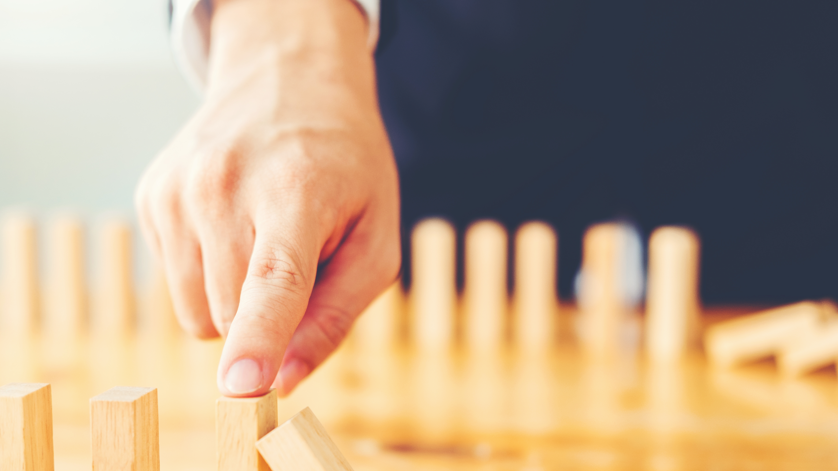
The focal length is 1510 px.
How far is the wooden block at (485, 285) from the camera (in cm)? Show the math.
Edges: (485, 220), (485, 350)
Real size ≈ 8.9 cm
Size in the image = 350 - 220 = 130 px
Distance from the camera = focal length · real size / size in the image = 1510 · 8.9 / 130 = 103.4 cm
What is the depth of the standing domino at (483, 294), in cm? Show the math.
Edges: (486, 220), (486, 353)
Real size ≈ 9.1 cm
Size in the image = 353 - 220 = 133 px
Distance from the camera = focal length · real size / size in the image = 1510 · 9.1 / 133 = 103.3 cm
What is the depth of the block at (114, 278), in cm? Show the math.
Edges: (115, 220), (114, 336)
Real size ≈ 8.1 cm
Size in the image = √((115 - 114)² + (336 - 220)²) = 116 px
Distance from the camera = focal length · real size / size in the image = 1510 · 8.1 / 116 = 105.4 cm
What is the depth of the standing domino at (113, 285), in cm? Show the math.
Edges: (115, 220), (115, 336)
Real size ≈ 8.1 cm
Size in the image = 336 - 220 = 116 px
Distance from the camera = focal length · real size / size in the image = 1510 · 8.1 / 116 = 105.4 cm
